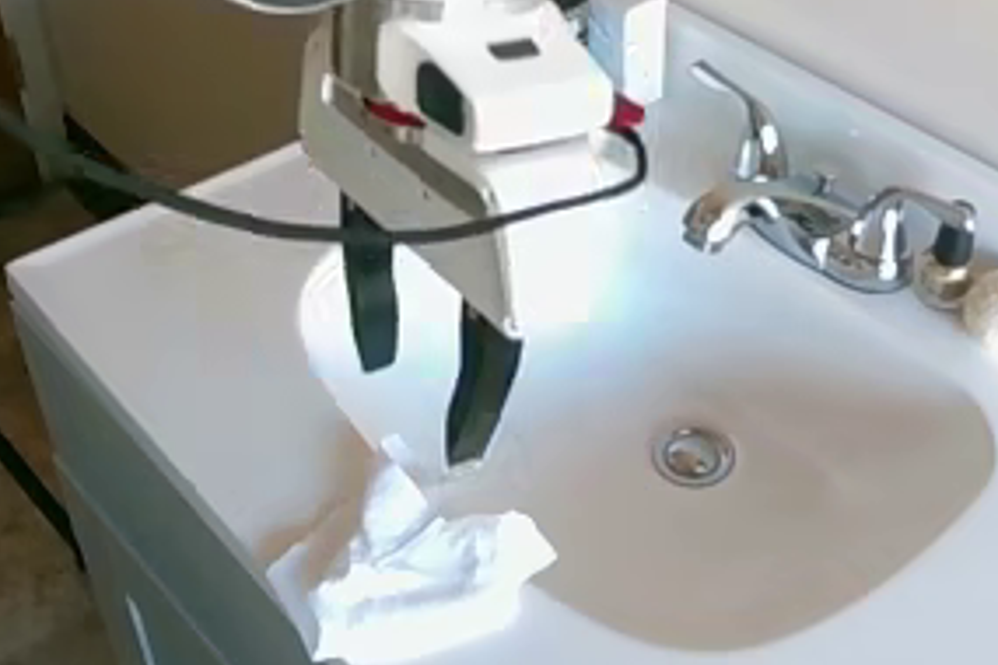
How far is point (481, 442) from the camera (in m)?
0.626
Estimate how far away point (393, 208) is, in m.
0.608
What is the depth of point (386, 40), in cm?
54.0
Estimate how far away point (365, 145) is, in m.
0.620
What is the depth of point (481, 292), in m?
0.558
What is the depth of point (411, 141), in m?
0.590
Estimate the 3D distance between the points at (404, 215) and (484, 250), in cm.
6.6
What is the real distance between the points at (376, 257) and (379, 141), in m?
0.076
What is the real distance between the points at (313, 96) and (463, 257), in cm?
14.2
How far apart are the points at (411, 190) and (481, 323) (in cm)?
6.5
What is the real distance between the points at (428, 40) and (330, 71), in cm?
12.3
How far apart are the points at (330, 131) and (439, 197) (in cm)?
10.0
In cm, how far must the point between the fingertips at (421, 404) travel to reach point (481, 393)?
6.7
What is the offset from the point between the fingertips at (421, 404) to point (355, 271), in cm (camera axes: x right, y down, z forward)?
-3.4, -6.3, 0.9
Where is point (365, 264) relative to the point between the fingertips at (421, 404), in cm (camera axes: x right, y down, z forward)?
-2.6, -6.7, -0.2
